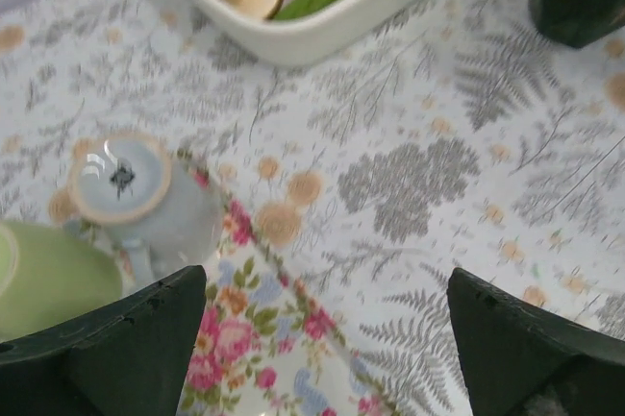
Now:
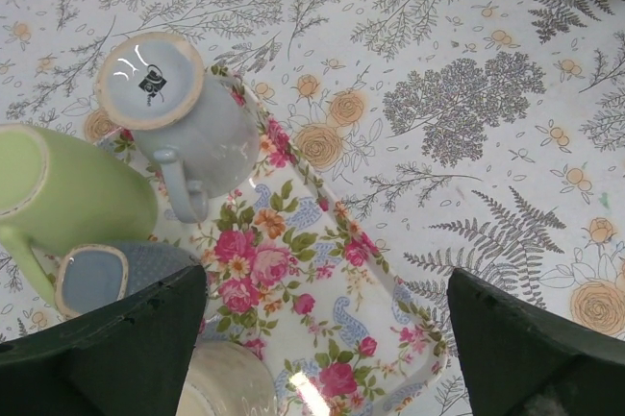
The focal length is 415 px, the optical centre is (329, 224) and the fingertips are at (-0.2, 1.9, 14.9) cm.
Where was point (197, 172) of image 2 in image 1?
[163, 254]
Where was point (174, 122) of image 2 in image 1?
[143, 217]
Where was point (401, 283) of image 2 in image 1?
[357, 355]
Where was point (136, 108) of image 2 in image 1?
[105, 202]
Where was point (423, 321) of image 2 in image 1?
[378, 391]
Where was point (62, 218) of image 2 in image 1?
[27, 308]
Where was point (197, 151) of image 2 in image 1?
[163, 236]
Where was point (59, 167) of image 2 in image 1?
[27, 261]
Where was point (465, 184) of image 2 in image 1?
[414, 258]
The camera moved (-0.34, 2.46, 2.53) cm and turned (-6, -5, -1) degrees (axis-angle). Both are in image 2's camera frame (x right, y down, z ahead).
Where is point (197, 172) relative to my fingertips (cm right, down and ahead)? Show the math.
Match in image 1: (163, 254)
Lens distortion: small
Without the rotation = (163, 254) rotated by (6, 5, 1) degrees = (204, 208)
Shift in y = 208 - 172 = 36 px
Pixels from centre = 208 - 224 = -16 px
Depth = (focal length × move down - pixels from centre × move ahead) / shift = (415 × 2.46 - (-16) × 2.53) / 36 = (1020.9 - (-40.48)) / 36 = 1061.38 / 36 = 29.5 cm
Right of the camera = (x - centre x) × depth / focal length = (197 - 329) × 29.5 / 415 = -9.4 cm
Down from the camera = (y - centre y) × depth / focal length = (172 - 224) × 29.5 / 415 = -3.7 cm
Offset = (right, down, depth) - fingertips = (-9.4, -3.7, 29.5) - (-0.2, 1.9, 14.9) = (-9.2, -5.6, 14.6) cm
If I closed now, would that point be between the fingertips? no
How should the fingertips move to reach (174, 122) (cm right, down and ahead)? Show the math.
Match in image 1: (143, 217)
Lens distortion: small
Without the rotation = (143, 217) rotated by (6, 5, 1) degrees = (184, 171)
Shift in y = 171 - 122 = 49 px
Pixels from centre = 171 - 224 = -53 px
Depth = (focal length × move down - pixels from centre × move ahead) / shift = (415 × 2.46 - (-53) × 2.53) / 49 = (1020.9 - (-134.09)) / 49 = 1154.99 / 49 = 23.6 cm
Right of the camera = (x - centre x) × depth / focal length = (174 - 329) × 23.6 / 415 = -8.8 cm
Down from the camera = (y - centre y) × depth / focal length = (122 - 224) × 23.6 / 415 = -5.8 cm
Offset = (right, down, depth) - fingertips = (-8.8, -5.8, 23.6) - (-0.2, 1.9, 14.9) = (-8.6, -7.7, 8.7) cm
If I closed now, would that point be between the fingertips? no
